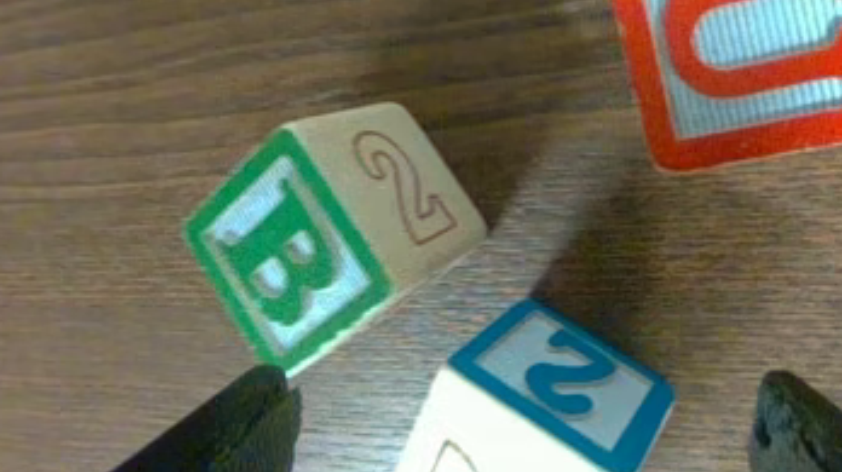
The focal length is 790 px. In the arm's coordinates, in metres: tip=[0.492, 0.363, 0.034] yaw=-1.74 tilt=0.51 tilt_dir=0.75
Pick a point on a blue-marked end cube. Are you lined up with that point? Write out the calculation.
Blue-marked end cube: pixel (543, 366)
Going straight down, the gripper lands at: (614, 306)
Offset right in the image ~ -0.005 m
Offset up in the image ~ -0.004 m
Image right, in the arm's axes = (cos(yaw), sin(yaw)) = (cos(-1.74), sin(-1.74)) = (-0.168, -0.986)
Image up, in the arm's axes = (-sin(yaw), cos(yaw)) = (0.986, -0.168)
Move = offset right * image right + offset up * image up = -0.005 * (-0.168, -0.986) + (-0.004) * (0.986, -0.168) = (-0.003, 0.006) m
Goal = tip + move = (0.492, 0.363) + (-0.003, 0.006) = (0.489, 0.369) m
Length of the move = sqrt((-0.003)**2 + 0.006**2) = 0.007 m
Lined up (within 0.02 m)? 0.007 < 0.02, so yes
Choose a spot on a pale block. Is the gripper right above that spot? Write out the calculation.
Pale block: pixel (543, 415)
Going straight down, the gripper lands at: (614, 306)
Offset right in the image ~ -0.002 m
Offset up in the image ~ -0.006 m
Image right, in the arm's axes = (cos(yaw), sin(yaw)) = (cos(-1.74), sin(-1.74)) = (-0.168, -0.986)
Image up, in the arm's axes = (-sin(yaw), cos(yaw)) = (0.986, -0.168)
Move = offset right * image right + offset up * image up = -0.002 * (-0.168, -0.986) + (-0.006) * (0.986, -0.168) = (-0.006, 0.003) m
Goal = tip + move = (0.492, 0.363) + (-0.006, 0.003) = (0.486, 0.366) m
Length of the move = sqrt((-0.006)**2 + 0.003**2) = 0.007 m
Lined up (within 0.02 m)? 0.007 < 0.02, so yes
